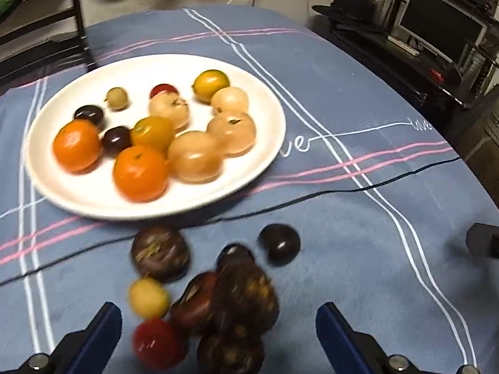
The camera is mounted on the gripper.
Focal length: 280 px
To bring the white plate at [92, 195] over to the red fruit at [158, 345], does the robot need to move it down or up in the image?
down
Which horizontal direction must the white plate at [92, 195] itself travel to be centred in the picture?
right
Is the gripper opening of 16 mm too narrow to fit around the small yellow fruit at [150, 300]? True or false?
True
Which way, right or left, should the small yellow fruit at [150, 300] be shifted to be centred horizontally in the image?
right
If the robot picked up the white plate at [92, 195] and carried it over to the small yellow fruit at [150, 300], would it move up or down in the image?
down
